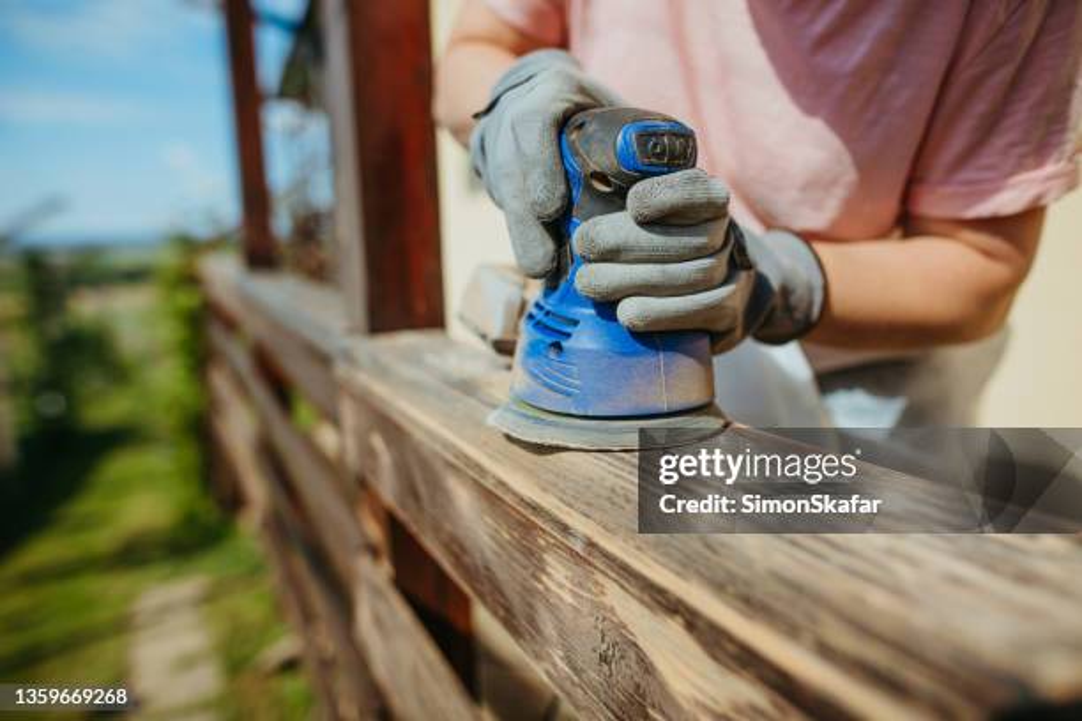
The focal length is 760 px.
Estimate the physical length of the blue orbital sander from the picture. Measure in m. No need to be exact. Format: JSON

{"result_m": 0.18}

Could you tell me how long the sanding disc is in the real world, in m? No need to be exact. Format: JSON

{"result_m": 0.12}

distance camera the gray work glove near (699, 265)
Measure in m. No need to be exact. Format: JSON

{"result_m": 0.39}

